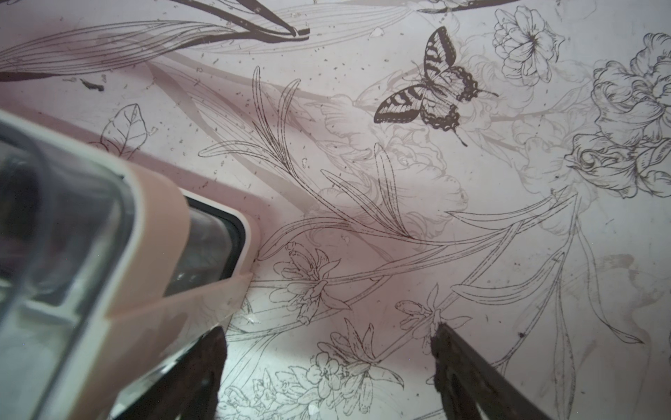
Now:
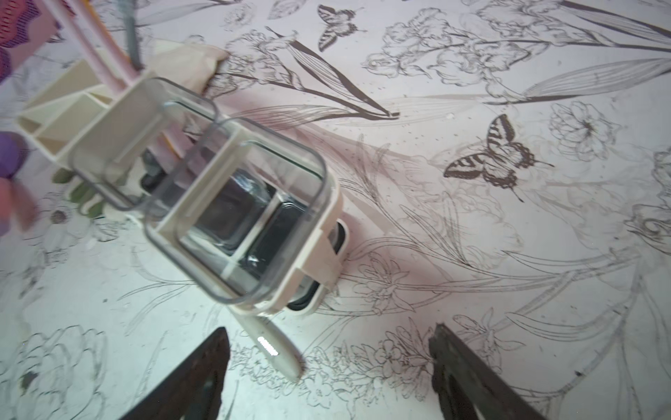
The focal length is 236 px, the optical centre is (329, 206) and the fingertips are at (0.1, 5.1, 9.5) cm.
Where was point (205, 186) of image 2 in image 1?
out of view
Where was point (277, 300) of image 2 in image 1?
out of view
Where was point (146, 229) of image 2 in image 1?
out of view
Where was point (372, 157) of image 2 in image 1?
[276, 103]
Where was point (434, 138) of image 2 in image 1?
[359, 67]
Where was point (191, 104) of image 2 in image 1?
out of view
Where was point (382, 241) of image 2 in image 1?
[302, 225]
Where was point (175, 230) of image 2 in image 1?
out of view
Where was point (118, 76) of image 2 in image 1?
out of view
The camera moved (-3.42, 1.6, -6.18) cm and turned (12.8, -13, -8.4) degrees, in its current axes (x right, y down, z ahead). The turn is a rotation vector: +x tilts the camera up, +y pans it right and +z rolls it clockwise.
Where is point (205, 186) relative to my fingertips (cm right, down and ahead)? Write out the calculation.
Same point in image 1: out of view, so can't triangulate
Depth by eye ≈ 13.0 cm
Right of the camera = (x - centre x) · depth / focal length = (205 - 329) · 13.0 / 236 = -6.8 cm
Down from the camera = (y - centre y) · depth / focal length = (186 - 206) · 13.0 / 236 = -1.1 cm
Offset = (right, down, depth) - fingertips = (-6.8, -1.1, 13.0) - (0.1, 5.1, 9.5) = (-6.9, -6.2, 3.5) cm
Would closing now pinch that exact spot? no
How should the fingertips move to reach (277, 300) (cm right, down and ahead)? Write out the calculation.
Same point in image 1: out of view, so can't triangulate
Depth by eye ≈ 10.7 cm
Right of the camera ≈ -2.4 cm
Down from the camera ≈ 4.0 cm
Offset = (right, down, depth) - fingertips = (-2.4, 4.0, 10.7) - (0.1, 5.1, 9.5) = (-2.5, -1.1, 1.2) cm
Would closing now pinch that exact spot? no
